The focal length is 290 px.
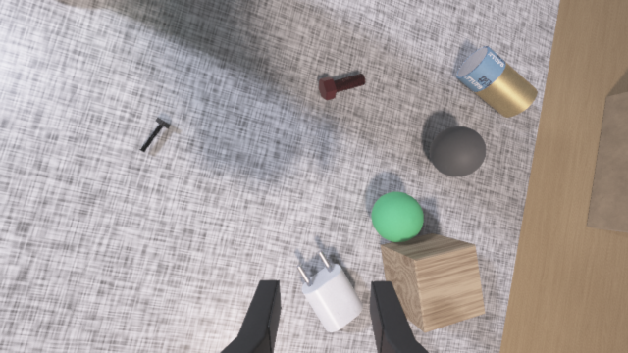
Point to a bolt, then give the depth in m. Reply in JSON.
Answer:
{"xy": [155, 132], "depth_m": 0.202}

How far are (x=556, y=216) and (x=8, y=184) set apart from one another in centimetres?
176.9

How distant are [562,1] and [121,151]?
196.3cm

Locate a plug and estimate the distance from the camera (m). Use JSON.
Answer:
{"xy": [331, 295], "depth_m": 0.210}

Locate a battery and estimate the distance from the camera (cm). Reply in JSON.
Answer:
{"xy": [497, 82], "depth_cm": 24.7}

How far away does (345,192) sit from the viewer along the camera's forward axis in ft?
0.792

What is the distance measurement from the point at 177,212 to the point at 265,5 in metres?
0.174

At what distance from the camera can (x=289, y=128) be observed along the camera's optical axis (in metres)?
0.231

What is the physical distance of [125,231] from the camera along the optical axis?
0.201 metres

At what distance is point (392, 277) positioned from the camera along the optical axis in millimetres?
233

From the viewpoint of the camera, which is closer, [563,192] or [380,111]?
[380,111]

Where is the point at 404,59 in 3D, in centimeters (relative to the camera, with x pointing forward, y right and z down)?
(25.8, 8.1, -10.5)

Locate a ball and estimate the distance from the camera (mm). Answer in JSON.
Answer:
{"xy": [397, 217], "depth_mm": 211}

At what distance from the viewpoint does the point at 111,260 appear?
0.198 meters

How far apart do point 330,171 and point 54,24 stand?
0.216 metres

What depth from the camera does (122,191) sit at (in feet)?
0.659

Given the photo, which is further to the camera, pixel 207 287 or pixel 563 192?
pixel 563 192

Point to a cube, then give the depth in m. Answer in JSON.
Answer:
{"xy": [435, 279], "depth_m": 0.201}

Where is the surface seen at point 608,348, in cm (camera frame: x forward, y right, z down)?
(140.3, 143.2, 83.6)

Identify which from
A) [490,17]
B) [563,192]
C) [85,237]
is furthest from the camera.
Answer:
[563,192]

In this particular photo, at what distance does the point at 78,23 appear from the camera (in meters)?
0.197

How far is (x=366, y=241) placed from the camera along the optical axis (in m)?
0.245
